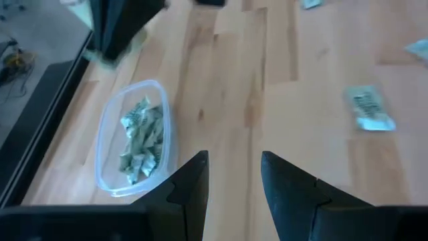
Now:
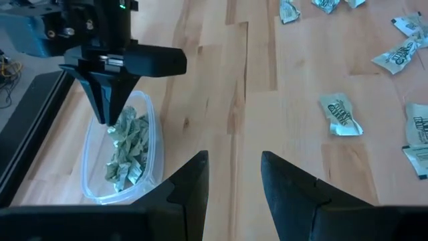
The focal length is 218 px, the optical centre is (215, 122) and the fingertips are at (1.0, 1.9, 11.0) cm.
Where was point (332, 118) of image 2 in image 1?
[359, 112]
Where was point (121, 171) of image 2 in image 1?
[135, 163]
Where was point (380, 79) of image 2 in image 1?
[414, 70]
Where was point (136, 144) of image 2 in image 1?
[149, 135]
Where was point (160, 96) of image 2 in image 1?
[174, 86]
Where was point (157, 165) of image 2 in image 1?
[172, 157]
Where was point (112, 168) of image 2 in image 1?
[125, 159]
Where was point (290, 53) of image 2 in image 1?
[312, 41]
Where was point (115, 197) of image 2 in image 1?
[129, 190]
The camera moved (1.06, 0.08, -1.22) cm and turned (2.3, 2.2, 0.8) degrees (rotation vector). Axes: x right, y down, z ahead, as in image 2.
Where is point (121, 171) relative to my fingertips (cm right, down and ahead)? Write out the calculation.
Match in image 1: (135, 163)
Lens distortion: small
Without the rotation = (135, 163) rotated by (-2.3, -2.2, -0.8) degrees = (125, 174)
Parallax in x = 125 - 121 = 4 px, too small to triangulate
Depth ≈ 26.2 cm
Right of the camera ≈ -11.5 cm
Down from the camera ≈ 6.0 cm
Offset = (right, down, depth) - fingertips = (-11.5, 6.0, 26.2) - (1.0, 1.9, 11.0) = (-12.5, 4.1, 15.2) cm
Would closing now pinch that exact spot? no
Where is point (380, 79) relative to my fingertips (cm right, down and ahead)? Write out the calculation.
Match in image 1: (414, 70)
Lens distortion: small
Without the rotation = (414, 70) rotated by (-2.3, -2.2, -0.8) degrees = (397, 78)
Parallax in x = 397 - 380 = 17 px
Pixels from centre = 397 - 215 = 182 px
Depth = (focal length · move right - pixels from centre · move ahead) / parallax = (218 · 1.06 - 182 · (-1.22)) / 17 = (231.08 - (-222.04)) / 17 = 453.12 / 17 = 26.7 cm
Right of the camera ≈ 20.5 cm
Down from the camera ≈ -5.3 cm
Offset = (right, down, depth) - fingertips = (20.5, -5.3, 26.7) - (1.0, 1.9, 11.0) = (19.5, -7.2, 15.7) cm
Would closing now pinch that exact spot? no
